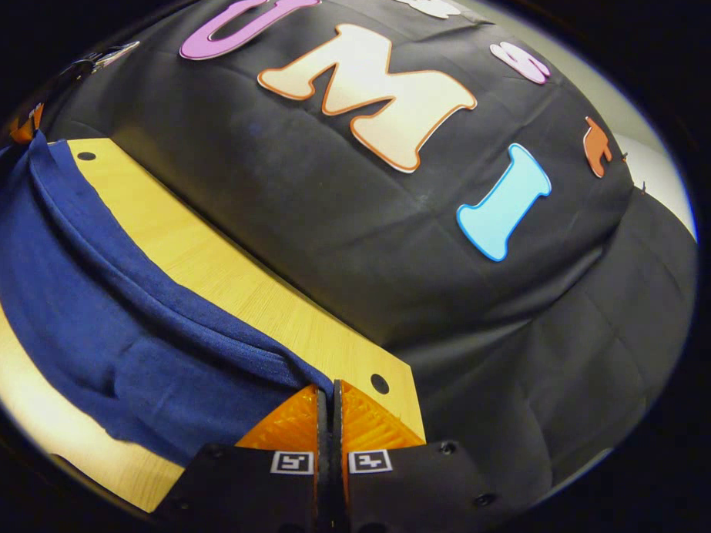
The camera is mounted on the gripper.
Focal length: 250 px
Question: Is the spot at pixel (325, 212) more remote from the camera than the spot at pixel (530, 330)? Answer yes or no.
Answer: no

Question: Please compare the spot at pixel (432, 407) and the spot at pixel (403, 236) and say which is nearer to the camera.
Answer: the spot at pixel (403, 236)

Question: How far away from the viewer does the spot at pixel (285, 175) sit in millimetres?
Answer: 405 millimetres

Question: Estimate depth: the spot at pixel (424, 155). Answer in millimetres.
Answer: 393 millimetres

